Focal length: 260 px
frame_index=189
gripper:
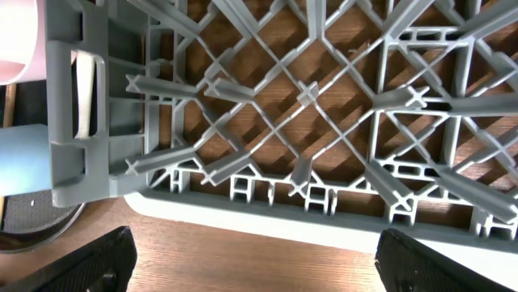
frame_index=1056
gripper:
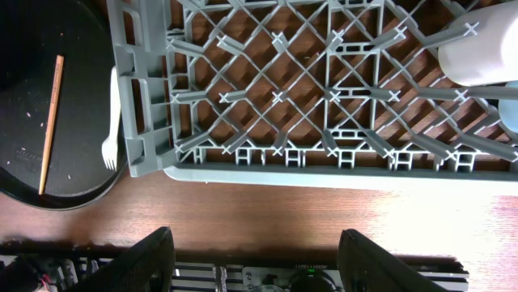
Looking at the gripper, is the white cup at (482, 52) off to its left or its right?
Right.

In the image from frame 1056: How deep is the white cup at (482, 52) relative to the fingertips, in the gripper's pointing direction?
Approx. 16.1cm.

